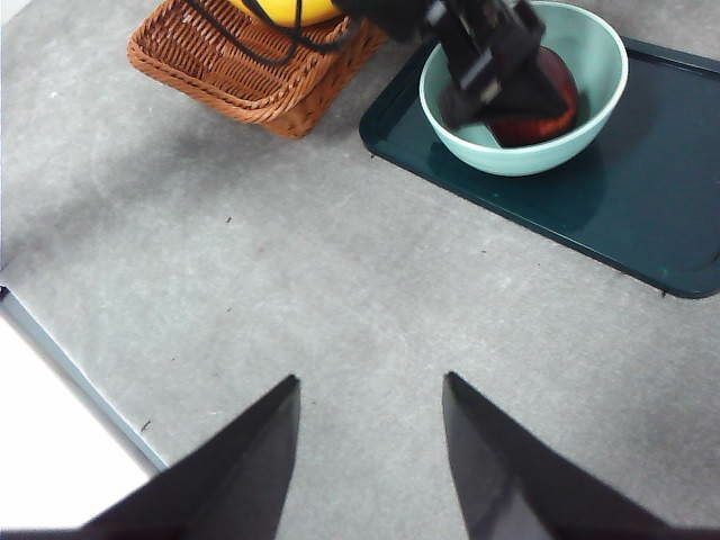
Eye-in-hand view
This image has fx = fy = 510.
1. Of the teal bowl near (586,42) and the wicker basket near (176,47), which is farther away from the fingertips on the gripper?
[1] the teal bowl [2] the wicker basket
2
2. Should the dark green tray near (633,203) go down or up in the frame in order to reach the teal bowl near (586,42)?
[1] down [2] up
2
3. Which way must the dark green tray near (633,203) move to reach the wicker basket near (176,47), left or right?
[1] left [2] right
1
